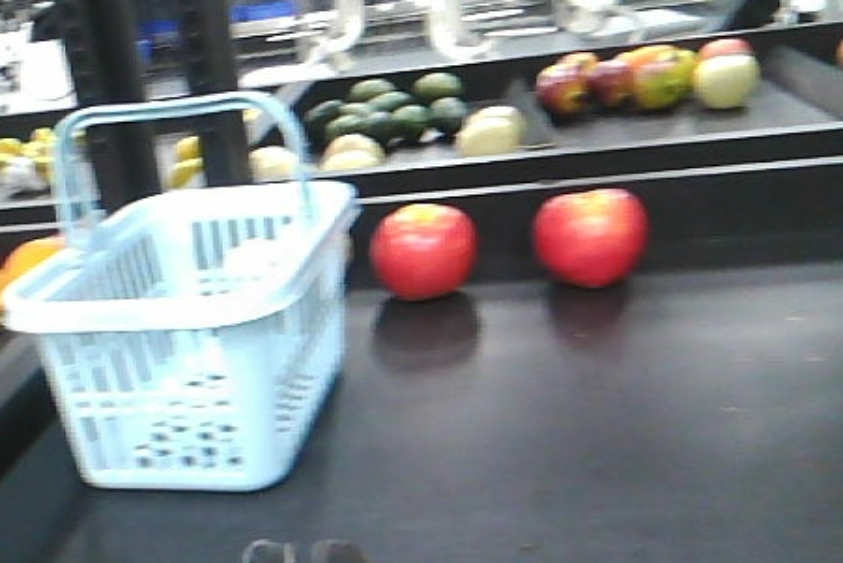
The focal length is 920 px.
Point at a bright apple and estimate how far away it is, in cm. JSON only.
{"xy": [589, 232], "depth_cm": 85.1}
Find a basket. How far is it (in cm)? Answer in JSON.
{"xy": [189, 352], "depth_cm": 58.7}
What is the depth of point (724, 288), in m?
0.85
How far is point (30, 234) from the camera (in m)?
1.11
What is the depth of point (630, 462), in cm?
61.0
